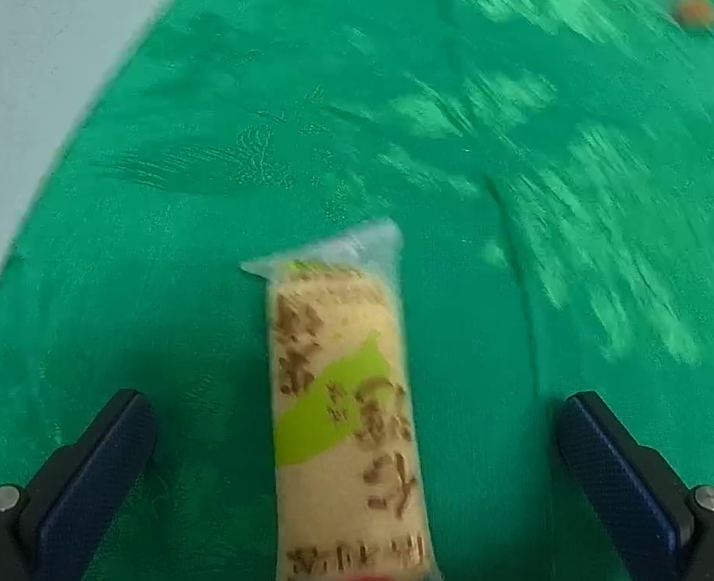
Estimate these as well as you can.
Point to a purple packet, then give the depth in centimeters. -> No purple packet in view
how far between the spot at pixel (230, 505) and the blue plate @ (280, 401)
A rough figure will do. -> Blue plate not visible
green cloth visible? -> Yes
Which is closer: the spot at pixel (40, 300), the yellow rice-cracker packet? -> The yellow rice-cracker packet
